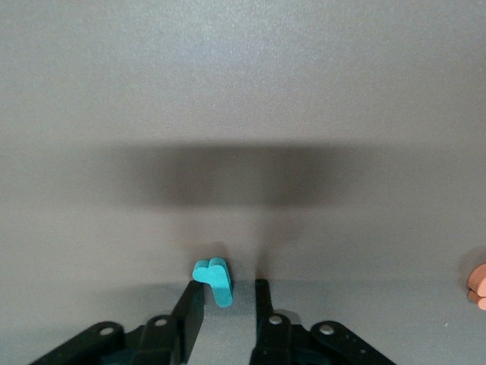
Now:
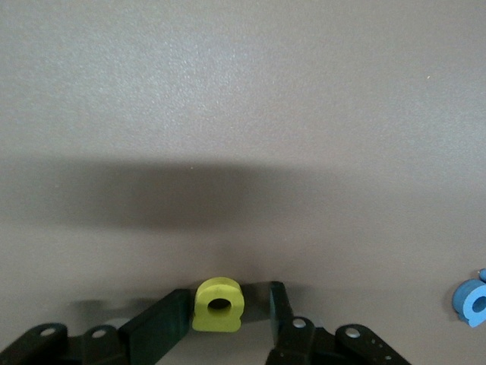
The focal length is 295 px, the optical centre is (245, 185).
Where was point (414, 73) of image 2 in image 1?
out of view
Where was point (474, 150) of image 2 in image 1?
out of view
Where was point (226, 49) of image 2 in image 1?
out of view
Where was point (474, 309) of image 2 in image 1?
out of view
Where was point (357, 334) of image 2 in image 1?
on the gripper
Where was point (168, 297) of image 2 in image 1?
on the gripper
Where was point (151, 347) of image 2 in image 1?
on the gripper
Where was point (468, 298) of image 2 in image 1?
out of view
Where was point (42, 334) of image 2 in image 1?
on the gripper
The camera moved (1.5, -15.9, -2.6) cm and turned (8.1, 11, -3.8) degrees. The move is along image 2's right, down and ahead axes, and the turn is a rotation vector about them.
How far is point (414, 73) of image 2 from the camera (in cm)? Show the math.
Same point in image 1: out of view, so can't triangulate
Depth by eye ≈ 15.1 cm
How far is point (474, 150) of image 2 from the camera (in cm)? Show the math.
Same point in image 1: out of view, so can't triangulate
Depth by eye ≈ 16.5 cm
